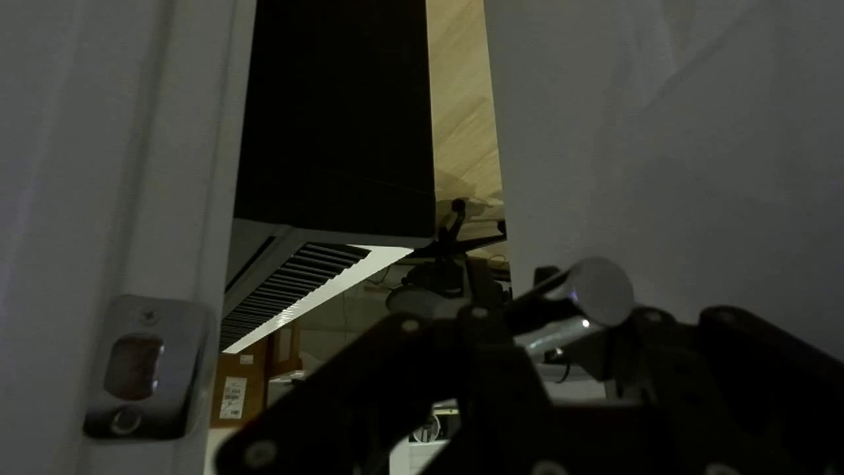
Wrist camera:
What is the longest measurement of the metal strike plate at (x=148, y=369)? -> Estimated 5.6 centimeters.
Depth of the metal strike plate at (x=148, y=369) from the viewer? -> About 19.9 centimeters.
